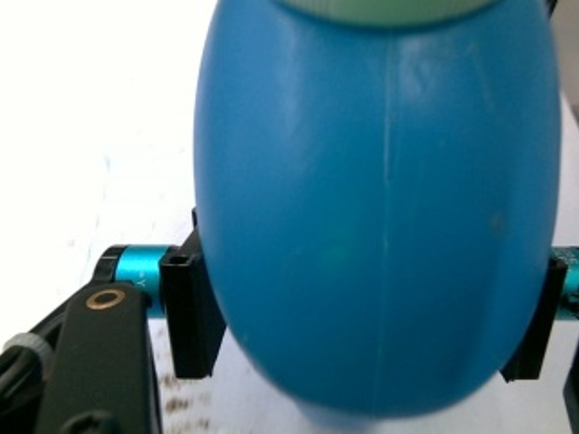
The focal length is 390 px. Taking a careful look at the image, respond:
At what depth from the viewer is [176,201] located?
0.793 feet

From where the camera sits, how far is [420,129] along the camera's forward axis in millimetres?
55

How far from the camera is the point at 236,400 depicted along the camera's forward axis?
185 mm

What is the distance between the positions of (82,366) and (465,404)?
174 millimetres

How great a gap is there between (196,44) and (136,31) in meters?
0.055

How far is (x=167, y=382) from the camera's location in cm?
19.1

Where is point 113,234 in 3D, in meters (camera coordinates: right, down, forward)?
(-0.103, 0.010, 0.234)

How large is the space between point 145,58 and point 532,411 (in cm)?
33.4

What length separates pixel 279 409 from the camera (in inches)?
7.12

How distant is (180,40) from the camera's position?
315 mm

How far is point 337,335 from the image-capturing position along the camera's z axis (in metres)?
0.065

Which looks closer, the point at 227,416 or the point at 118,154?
the point at 227,416

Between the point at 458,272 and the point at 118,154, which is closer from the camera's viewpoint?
the point at 458,272

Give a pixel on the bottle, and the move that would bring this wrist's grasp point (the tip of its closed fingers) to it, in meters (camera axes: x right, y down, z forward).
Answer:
(377, 208), offset (-0.002, -0.009, -0.055)

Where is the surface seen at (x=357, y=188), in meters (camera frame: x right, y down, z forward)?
(0.010, -0.004, 0.058)

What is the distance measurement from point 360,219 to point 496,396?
166 millimetres

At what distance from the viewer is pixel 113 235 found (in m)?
0.234

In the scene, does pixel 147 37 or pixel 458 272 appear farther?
pixel 147 37
